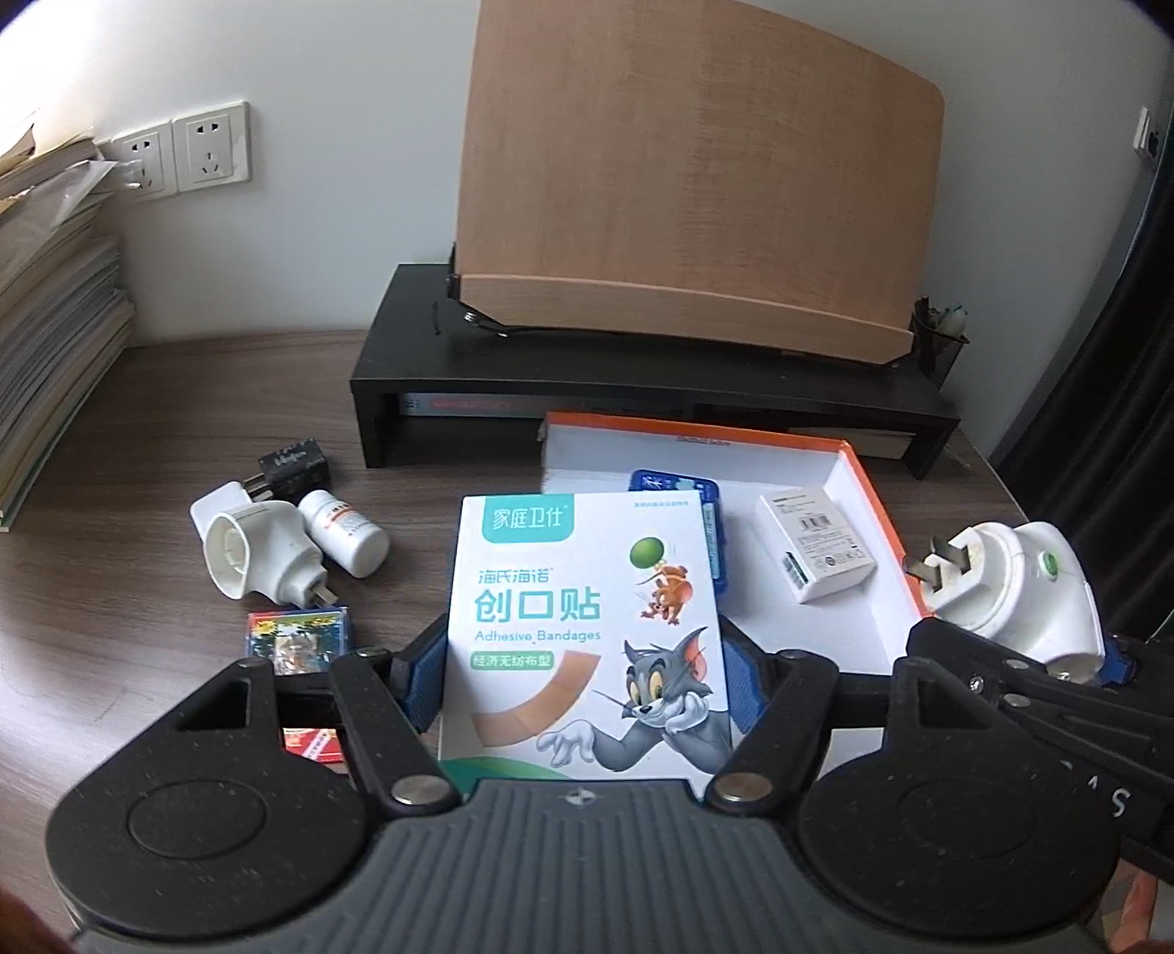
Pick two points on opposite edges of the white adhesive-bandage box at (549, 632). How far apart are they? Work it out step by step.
Real size ≈ 6.6 cm
Opposite edges: (449, 625), (721, 644)
Size in pixels = √((721 - 449)² + (644 - 625)²) = 273 px
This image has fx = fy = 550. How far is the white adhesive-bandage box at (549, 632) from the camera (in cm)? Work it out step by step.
Distance = focal length · real size / size in pixels = 550 · 6.6 / 273 = 13.3 cm
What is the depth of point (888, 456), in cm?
45.6
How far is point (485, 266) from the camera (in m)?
0.349
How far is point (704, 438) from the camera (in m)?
0.375
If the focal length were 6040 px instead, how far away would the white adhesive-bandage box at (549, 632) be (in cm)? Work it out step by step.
Distance = focal length · real size / size in pixels = 6040 · 6.6 / 273 = 146.0 cm
